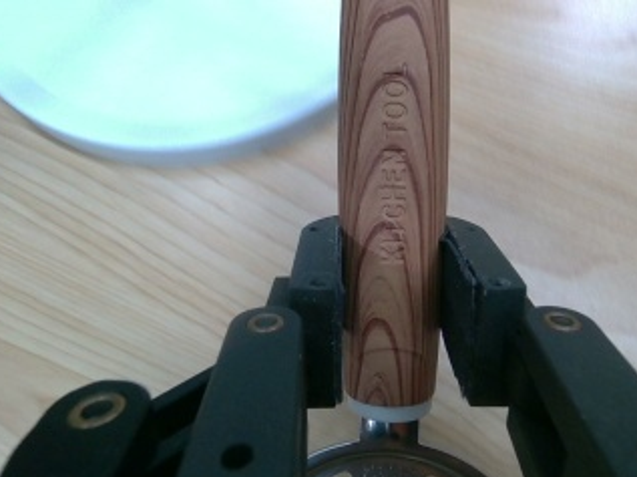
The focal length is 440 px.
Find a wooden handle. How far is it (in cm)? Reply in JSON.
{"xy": [392, 77], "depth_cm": 8.5}
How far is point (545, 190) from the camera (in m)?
0.162
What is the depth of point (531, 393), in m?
0.070
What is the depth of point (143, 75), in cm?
17.0
